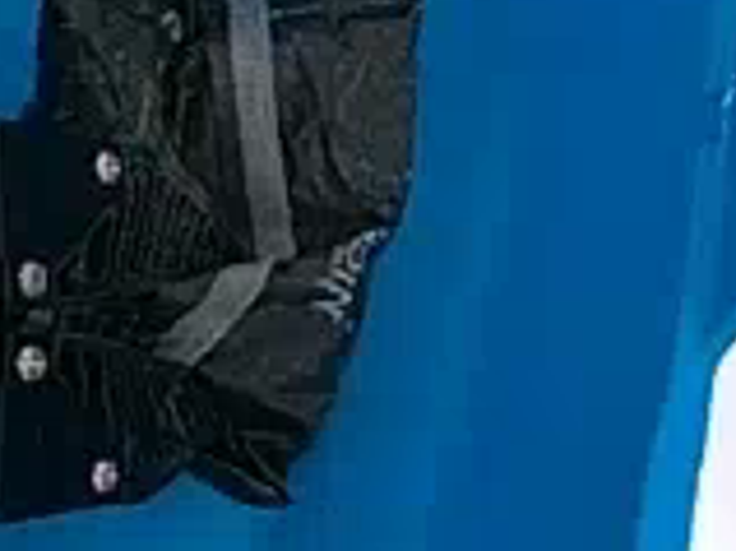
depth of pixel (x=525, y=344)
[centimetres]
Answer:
23.8 centimetres.
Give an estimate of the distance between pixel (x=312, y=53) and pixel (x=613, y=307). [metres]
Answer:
0.090 metres.
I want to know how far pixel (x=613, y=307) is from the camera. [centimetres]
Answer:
22.3 centimetres.
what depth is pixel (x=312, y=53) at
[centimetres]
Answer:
18.1 centimetres.
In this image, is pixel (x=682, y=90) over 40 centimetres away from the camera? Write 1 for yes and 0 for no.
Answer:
0
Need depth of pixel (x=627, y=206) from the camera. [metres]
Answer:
0.232 metres.
